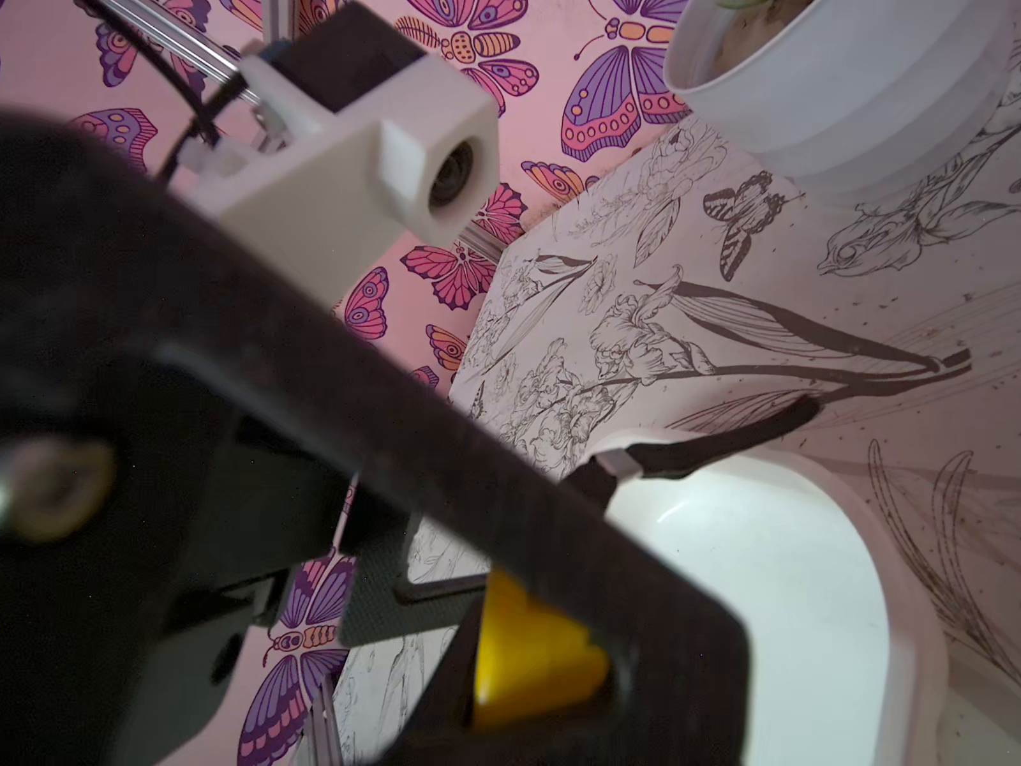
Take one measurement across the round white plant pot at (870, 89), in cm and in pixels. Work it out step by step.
Actual size ≈ 13.9 cm
Edges: (686, 102), (998, 102)
Apparent size = 998 − 686 = 312 px
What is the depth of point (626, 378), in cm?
34.9
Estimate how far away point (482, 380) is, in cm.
62.3
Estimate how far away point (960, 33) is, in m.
0.163
